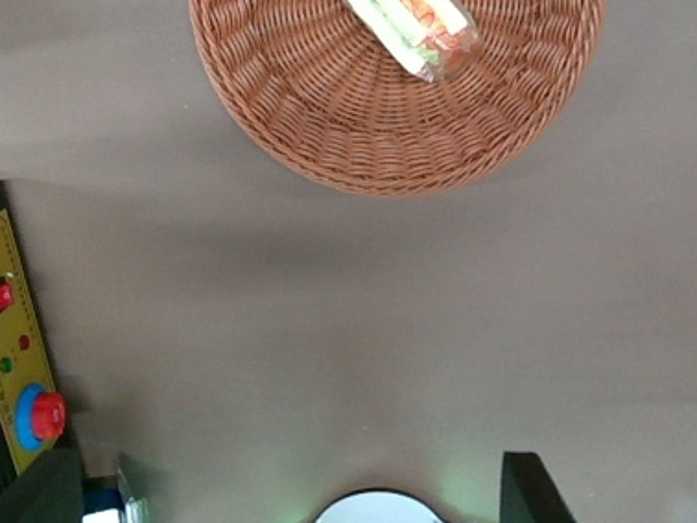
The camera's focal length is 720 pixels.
Where in the image can you see the round reddish-brown wicker basket? Return JSON. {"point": [290, 59]}
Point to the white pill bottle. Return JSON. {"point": null}
